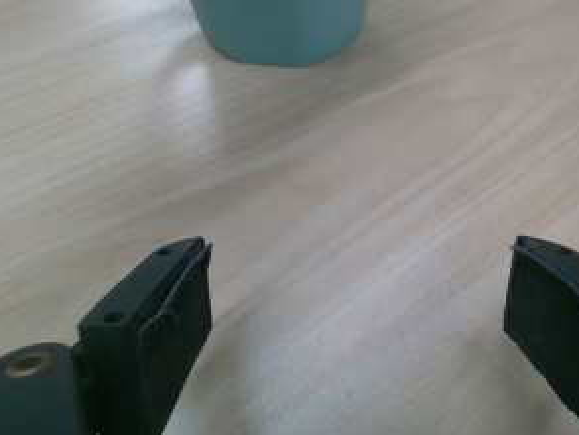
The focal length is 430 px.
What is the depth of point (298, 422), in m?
0.104
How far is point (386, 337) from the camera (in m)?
0.115
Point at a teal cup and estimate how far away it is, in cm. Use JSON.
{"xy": [262, 32], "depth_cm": 15.9}
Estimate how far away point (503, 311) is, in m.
0.118
